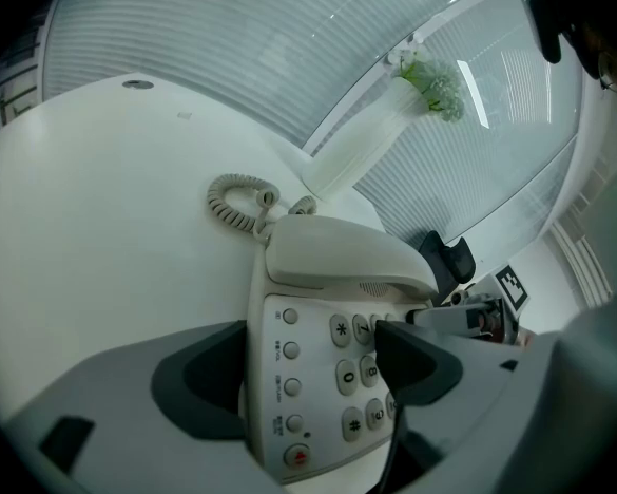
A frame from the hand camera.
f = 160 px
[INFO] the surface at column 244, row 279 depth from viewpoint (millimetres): 126
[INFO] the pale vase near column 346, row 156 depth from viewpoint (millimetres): 218
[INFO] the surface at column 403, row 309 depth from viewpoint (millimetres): 121
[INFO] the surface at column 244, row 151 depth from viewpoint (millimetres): 212
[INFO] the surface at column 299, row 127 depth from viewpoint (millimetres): 358
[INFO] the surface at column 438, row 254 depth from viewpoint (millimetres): 736
